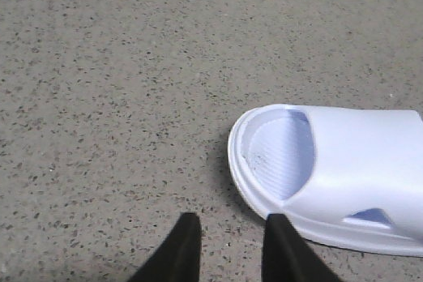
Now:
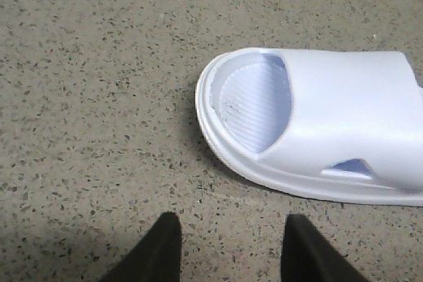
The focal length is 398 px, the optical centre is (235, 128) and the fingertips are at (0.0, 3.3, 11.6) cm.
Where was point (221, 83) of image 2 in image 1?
[250, 135]
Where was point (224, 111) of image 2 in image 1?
[253, 160]
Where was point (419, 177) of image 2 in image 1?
out of view
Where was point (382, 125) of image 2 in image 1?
[398, 177]
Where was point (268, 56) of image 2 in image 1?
[293, 112]
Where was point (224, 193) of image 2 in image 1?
[250, 237]
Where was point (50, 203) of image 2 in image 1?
[96, 240]
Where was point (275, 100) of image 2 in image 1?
[299, 151]
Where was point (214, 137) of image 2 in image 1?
[244, 183]
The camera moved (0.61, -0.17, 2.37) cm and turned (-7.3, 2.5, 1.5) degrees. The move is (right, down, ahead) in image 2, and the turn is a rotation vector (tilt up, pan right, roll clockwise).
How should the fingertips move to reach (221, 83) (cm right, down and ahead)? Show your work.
In image 1: (250, 135)
Lens distortion: small
Corrected for the turn = (250, 135) rotated by (7.3, -2.5, -1.5) degrees = (232, 84)
Shift in x = 232 - 221 = 11 px
Pixels from centre = 232 - 235 = -3 px
Depth = (focal length * move right - pixels from centre * move ahead) / shift = (398 * 0.61 - (-3) * 2.37) / 11 = (242.78 - (-7.11)) / 11 = 249.89 / 11 = 22.7 cm
Right of the camera = (x - centre x) * depth / focal length = (221 - 235) * 22.7 / 398 = -0.8 cm
Down from the camera = (y - centre y) * depth / focal length = (83 - 128) * 22.7 / 398 = -2.6 cm
Offset = (right, down, depth) - fingertips = (-0.8, -2.6, 22.7) - (0.0, 3.3, 11.6) = (-0.8, -5.9, 11.1) cm
Is that point where the fingertips would close? no
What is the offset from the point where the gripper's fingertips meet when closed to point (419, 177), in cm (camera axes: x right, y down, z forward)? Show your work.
In image 1: out of view, so can't triangulate
Depth by eye ≈ 22.4 cm
Right of the camera ≈ 10.2 cm
Down from the camera ≈ 2.7 cm
Offset = (right, down, depth) - fingertips = (10.2, 2.7, 22.4) - (0.0, 3.3, 11.6) = (10.2, -0.6, 10.8) cm
Is that point where the fingertips would close? no
